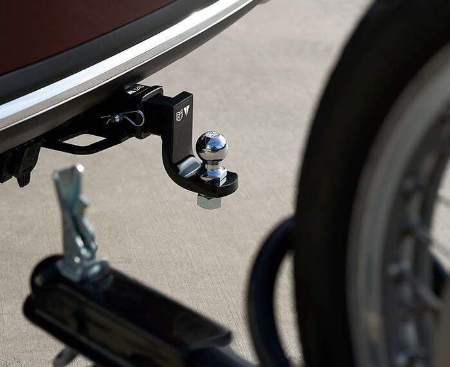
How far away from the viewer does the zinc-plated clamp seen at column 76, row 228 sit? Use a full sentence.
The zinc-plated clamp seen at column 76, row 228 has a depth from the camera of 48.7 inches.
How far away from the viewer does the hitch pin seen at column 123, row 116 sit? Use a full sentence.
The hitch pin seen at column 123, row 116 has a depth from the camera of 70.8 inches.
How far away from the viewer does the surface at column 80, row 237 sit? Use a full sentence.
The surface at column 80, row 237 has a depth from the camera of 48.9 inches.
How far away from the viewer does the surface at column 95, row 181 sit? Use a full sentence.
The surface at column 95, row 181 has a depth from the camera of 93.9 inches.
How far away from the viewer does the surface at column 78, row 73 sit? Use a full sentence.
The surface at column 78, row 73 has a depth from the camera of 61.9 inches.
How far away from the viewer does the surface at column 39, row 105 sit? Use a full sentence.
The surface at column 39, row 105 has a depth from the camera of 60.6 inches.
